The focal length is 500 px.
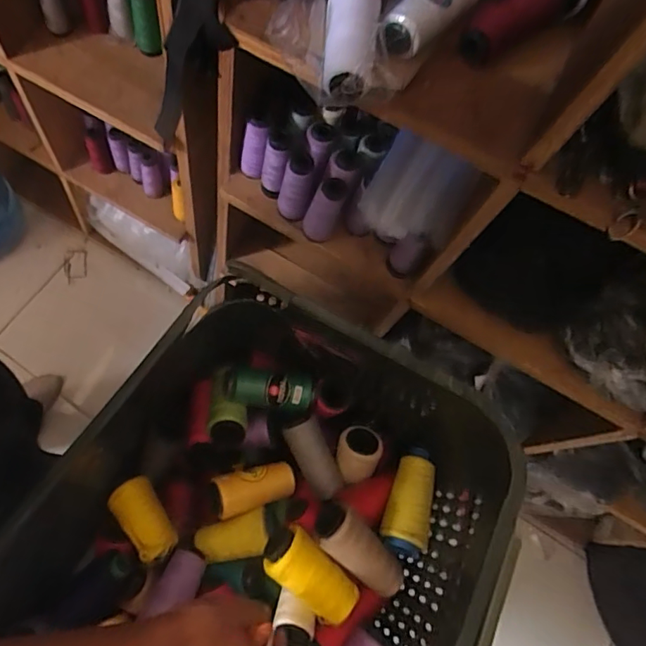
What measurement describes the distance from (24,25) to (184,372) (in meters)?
0.610

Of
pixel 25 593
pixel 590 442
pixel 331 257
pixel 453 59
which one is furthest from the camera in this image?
pixel 590 442

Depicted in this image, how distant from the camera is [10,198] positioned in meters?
1.223

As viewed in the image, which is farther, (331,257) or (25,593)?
(331,257)

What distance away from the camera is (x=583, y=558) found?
51.49 inches

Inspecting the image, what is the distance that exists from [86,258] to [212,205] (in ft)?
2.397

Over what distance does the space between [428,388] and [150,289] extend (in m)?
0.973

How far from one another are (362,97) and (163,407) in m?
0.473

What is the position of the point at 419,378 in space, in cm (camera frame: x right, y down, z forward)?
(9.4, 5.4, 54.8)

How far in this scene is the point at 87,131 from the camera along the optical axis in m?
0.966

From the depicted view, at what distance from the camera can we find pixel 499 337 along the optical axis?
735 millimetres

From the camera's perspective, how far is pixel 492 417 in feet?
1.753

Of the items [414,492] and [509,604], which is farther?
[509,604]

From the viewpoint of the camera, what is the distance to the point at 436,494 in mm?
648

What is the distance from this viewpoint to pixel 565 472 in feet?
3.249

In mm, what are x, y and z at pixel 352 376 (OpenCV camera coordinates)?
(29, 60, 619)

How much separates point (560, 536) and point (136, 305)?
1.166m

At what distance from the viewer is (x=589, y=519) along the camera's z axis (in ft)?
4.000

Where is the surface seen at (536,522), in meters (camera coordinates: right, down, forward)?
(0.476, 0.452, 1.301)

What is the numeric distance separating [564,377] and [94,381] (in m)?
1.041

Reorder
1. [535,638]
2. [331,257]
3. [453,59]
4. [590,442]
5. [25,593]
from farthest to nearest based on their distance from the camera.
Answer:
[535,638], [590,442], [331,257], [25,593], [453,59]

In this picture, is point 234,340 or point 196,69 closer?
point 196,69

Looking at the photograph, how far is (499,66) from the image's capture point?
1.654 feet
